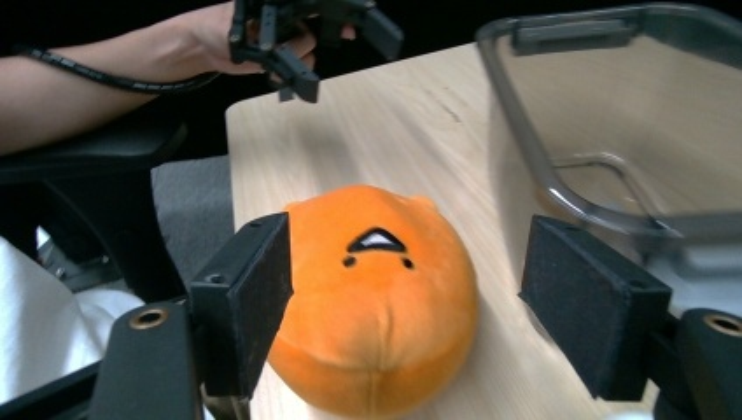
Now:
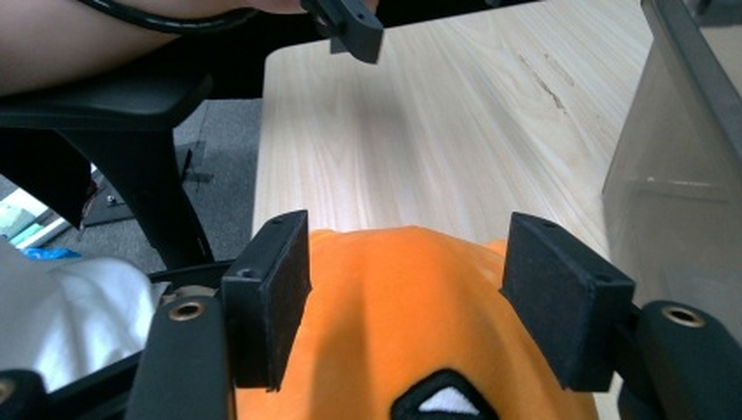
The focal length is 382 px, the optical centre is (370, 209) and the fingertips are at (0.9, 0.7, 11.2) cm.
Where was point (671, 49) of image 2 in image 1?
[490, 79]
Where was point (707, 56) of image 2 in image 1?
[506, 83]
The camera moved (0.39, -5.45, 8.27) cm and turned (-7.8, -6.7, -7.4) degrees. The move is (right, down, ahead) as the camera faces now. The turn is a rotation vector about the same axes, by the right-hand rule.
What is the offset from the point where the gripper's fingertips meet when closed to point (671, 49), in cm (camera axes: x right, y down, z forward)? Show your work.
Match in image 1: (490, 79)
Lens distortion: small
With the camera's turn undone = (490, 79) rotated by (7.8, 6.7, 7.4) degrees = (571, 31)
Shift in x = 571 - 671 = -100 px
Pixels from centre = 571 - 370 = 201 px
Depth = (focal length * move right - pixels from centre * move ahead) / shift = (382 * 0.39 - 201 * 8.27) / (-100) = (148.98 - 1662.27) / (-100) = -1513.29 / (-100) = 15.1 cm
Right of the camera = (x - centre x) * depth / focal length = (671 - 370) * 15.1 / 382 = 11.9 cm
Down from the camera = (y - centre y) * depth / focal length = (49 - 209) * 15.1 / 382 = -6.3 cm
From the fingertips = (right, down, depth) - fingertips = (11.9, -6.3, 15.1) - (0.9, 0.7, 11.2) = (11.0, -7.0, 3.9) cm
Between the fingers? no
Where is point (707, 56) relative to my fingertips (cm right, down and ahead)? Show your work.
Match in image 1: (506, 83)
Lens distortion: small
With the camera's turn undone = (506, 83) rotated by (7.8, 6.7, 7.4) degrees = (589, 38)
Shift in x = 589 - 707 = -118 px
Pixels from centre = 589 - 370 = 219 px
Depth = (focal length * move right - pixels from centre * move ahead) / shift = (382 * 0.39 - 219 * 8.27) / (-118) = (148.98 - 1811.13) / (-118) = -1662.15 / (-118) = 14.1 cm
Right of the camera ≈ 12.6 cm
Down from the camera ≈ -5.7 cm
From the fingertips = (right, down, depth) - fingertips = (12.6, -5.7, 14.1) - (0.9, 0.7, 11.2) = (11.7, -6.4, 2.9) cm
Between the fingers? no
